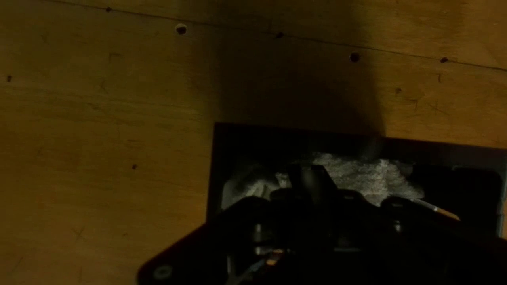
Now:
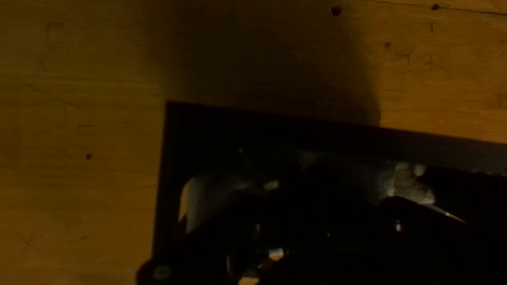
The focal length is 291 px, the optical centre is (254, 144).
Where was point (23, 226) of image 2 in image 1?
[77, 220]
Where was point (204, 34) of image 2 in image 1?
[239, 70]
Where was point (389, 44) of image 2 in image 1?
[399, 90]
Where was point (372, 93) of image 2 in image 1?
[381, 131]
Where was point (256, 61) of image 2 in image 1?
[282, 97]
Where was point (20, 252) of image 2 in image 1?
[72, 242]
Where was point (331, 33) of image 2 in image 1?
[349, 77]
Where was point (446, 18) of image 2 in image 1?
[453, 70]
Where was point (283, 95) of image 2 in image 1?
[303, 128]
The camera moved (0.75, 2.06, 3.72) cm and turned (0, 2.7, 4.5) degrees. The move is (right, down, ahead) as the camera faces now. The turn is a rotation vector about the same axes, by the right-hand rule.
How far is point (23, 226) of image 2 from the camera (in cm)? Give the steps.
In image 1: (77, 220)
Lens distortion: small
With the camera's turn undone = (77, 220) rotated by (0, -2.7, -4.5) degrees = (64, 237)
Parallax in x = 64 - 23 = 41 px
Pixels from centre = 64 - 254 = -190 px
Depth = (focal length * move right - pixels from centre * move ahead) / parallax = (291 * 0.75 - (-190) * 3.72) / 41 = (218.25 - (-706.8)) / 41 = 925.05 / 41 = 22.6 cm
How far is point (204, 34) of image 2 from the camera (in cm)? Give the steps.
In image 1: (239, 70)
Lens distortion: small
With the camera's turn undone = (239, 70) rotated by (0, -2.7, -4.5) degrees = (219, 72)
Parallax in y = 72 - 34 = 38 px
Pixels from centre = 72 - 144 = -72 px
Depth = (focal length * move down - pixels from centre * move ahead) / parallax = (291 * 2.06 - (-72) * 3.72) / 38 = (599.46 - (-267.84)) / 38 = 867.3 / 38 = 22.8 cm
